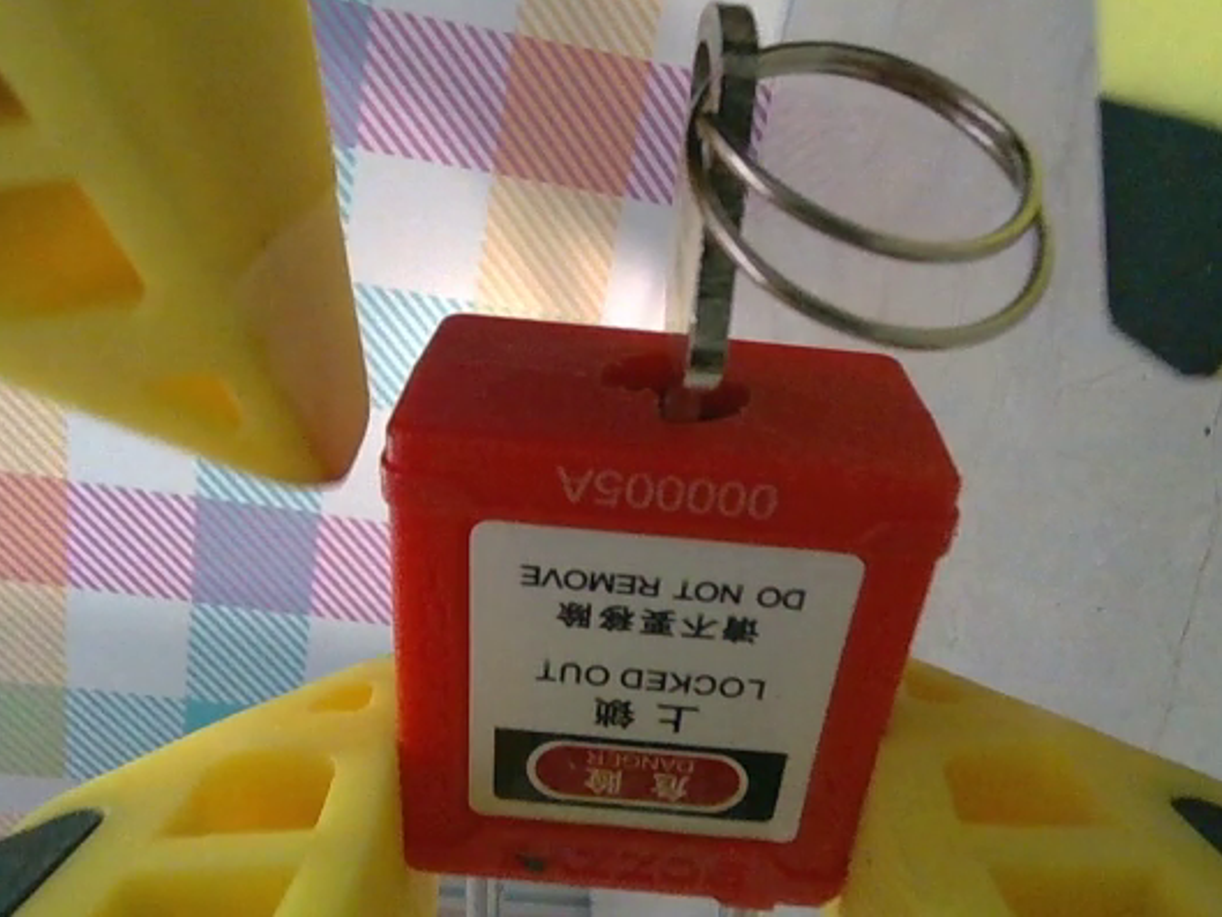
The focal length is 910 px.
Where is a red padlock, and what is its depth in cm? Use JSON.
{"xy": [659, 615], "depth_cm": 6.4}
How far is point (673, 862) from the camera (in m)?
0.07
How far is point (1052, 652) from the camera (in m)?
0.22
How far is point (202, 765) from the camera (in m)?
0.07
